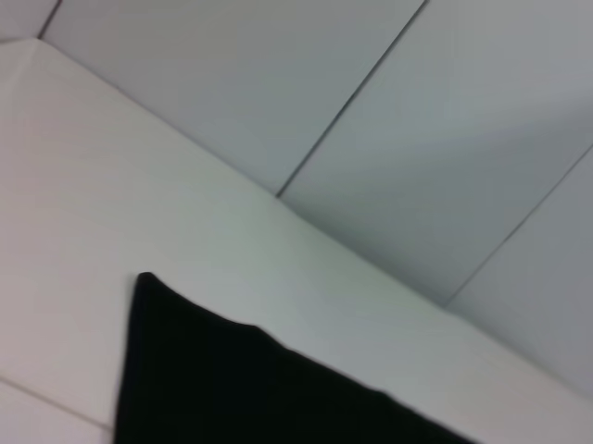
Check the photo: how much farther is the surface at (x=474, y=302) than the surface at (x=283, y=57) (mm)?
Roughly 201 mm.
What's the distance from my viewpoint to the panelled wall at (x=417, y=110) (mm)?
The panelled wall at (x=417, y=110) sits about 819 mm away.
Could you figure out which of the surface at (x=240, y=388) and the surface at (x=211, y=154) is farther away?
The surface at (x=211, y=154) is deeper.
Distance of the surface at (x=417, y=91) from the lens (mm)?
The surface at (x=417, y=91) sits about 806 mm away.
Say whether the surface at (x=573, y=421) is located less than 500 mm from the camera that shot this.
No
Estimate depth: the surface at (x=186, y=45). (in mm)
Looks like 741 mm.
